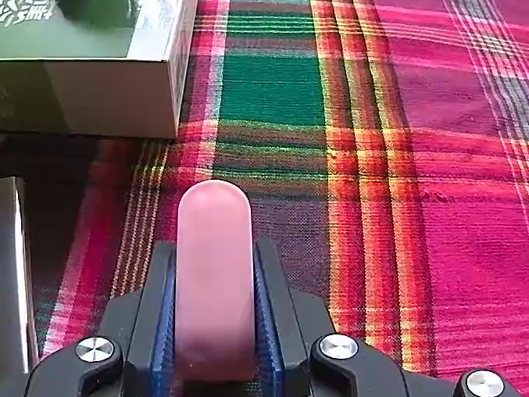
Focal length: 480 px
What's the minimum gripper opening that fits around the pink case @ (214, 275)?
Answer: 1.7 cm
